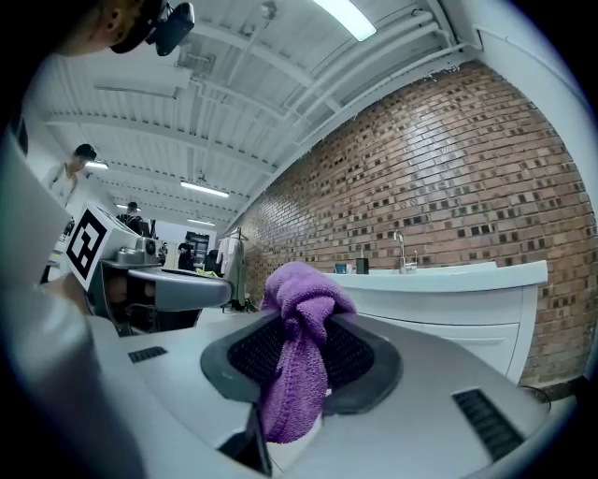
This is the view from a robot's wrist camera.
[INFO] range the purple cloth near <297, 361> to pixel <198, 181>: 393 cm.
[INFO] distance from pixel <350, 224> to pixel <234, 181>: 319 cm.
[INFO] the purple cloth near <297, 361> z-depth: 8 cm.
[INFO] farther item, pixel <281, 123> vs pixel <260, 240>: Pixel <260, 240>.
[INFO] depth reading for pixel <234, 181>: 314 cm.
[INFO] estimated depth of pixel <313, 135>: 163 cm.
